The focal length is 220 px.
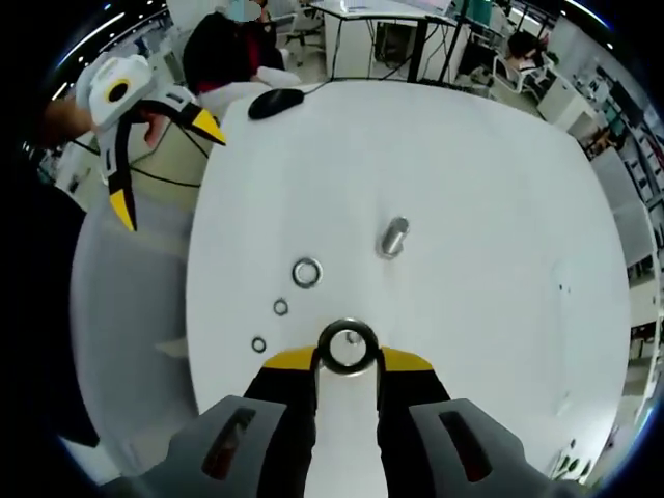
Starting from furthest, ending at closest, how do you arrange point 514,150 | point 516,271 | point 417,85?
point 417,85, point 514,150, point 516,271

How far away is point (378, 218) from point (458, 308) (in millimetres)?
148

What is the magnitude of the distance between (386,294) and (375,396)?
11.9 cm

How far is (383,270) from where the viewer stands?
0.247 meters

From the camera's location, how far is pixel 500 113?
0.347 m

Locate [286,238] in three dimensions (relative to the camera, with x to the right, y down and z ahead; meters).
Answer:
(-0.063, -0.019, 0.261)

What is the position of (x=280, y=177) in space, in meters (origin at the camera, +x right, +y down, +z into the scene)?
(-0.082, -0.106, 0.288)

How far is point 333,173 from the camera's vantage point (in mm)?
287

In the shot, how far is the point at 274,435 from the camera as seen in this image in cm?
4.1

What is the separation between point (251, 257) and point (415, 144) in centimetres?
29.2

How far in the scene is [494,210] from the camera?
0.878 feet

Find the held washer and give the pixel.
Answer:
[323, 348]

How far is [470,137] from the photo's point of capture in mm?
312

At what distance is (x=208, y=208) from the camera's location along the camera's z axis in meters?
0.279

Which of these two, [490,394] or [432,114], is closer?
[490,394]

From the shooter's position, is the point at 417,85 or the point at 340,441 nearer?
the point at 340,441

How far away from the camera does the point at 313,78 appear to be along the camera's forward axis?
1.484 m

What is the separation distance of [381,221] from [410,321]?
0.123 metres
